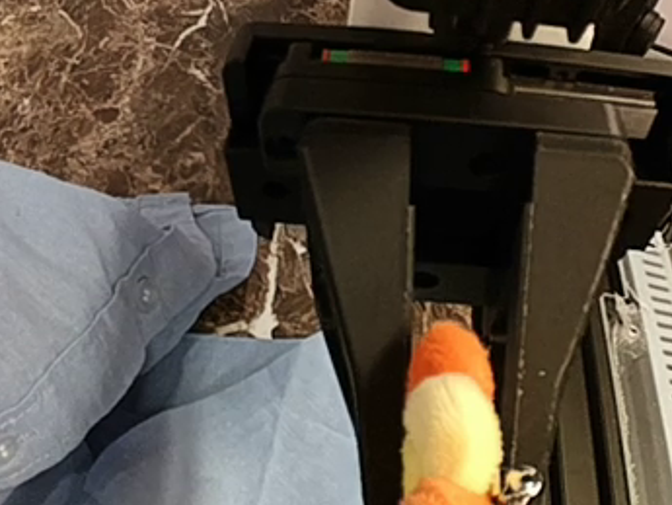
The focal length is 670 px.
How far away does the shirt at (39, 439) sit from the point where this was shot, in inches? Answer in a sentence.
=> The distance between the lens and the shirt at (39, 439) is 7.1 in.
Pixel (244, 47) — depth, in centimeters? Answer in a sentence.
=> In camera coordinates, pixel (244, 47) has a depth of 13.3 cm.
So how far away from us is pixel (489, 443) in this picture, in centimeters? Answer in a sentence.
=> Pixel (489, 443) appears at a camera distance of 8.3 cm.
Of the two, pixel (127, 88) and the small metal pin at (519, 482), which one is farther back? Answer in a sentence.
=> Comparing pixel (127, 88) with the small metal pin at (519, 482), the object at greater depth is pixel (127, 88).
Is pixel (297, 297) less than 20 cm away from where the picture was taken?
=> No.
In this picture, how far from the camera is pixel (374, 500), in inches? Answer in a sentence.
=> Pixel (374, 500) has a depth from the camera of 4.0 in.
